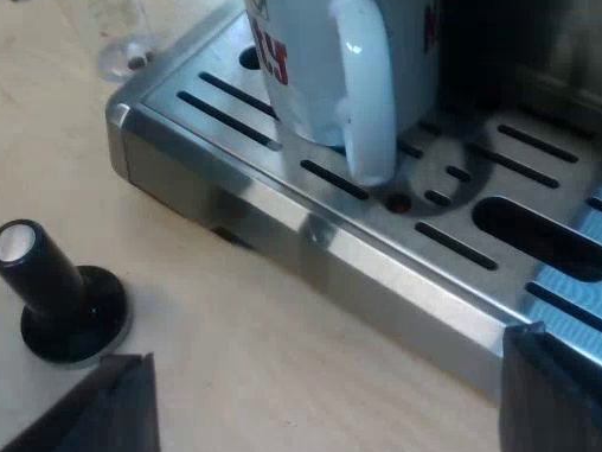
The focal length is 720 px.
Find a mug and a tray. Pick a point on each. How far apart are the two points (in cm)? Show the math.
Mug: at (319, 40), depth ≈ 27.0 cm
Tray: at (401, 290), depth ≈ 28.3 cm
Offset in the image plane ≈ 9.9 cm
Depth offset = 28.3 - 27.0 = 1.3 cm
Straight-line distance = √(offset in the image plane² + depth offset²) = √(9.9² + 1.3²) = 10.0 cm
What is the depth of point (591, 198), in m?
0.288
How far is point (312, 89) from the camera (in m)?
0.291
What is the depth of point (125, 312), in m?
0.339
